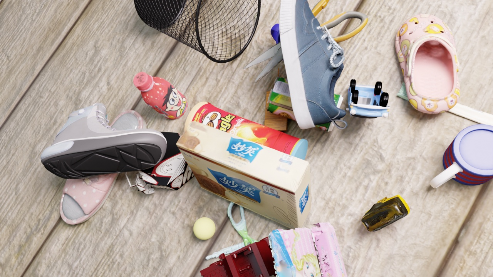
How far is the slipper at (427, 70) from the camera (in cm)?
58.1
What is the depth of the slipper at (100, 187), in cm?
75.0
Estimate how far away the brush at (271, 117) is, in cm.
68.4
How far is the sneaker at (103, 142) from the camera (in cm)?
68.4
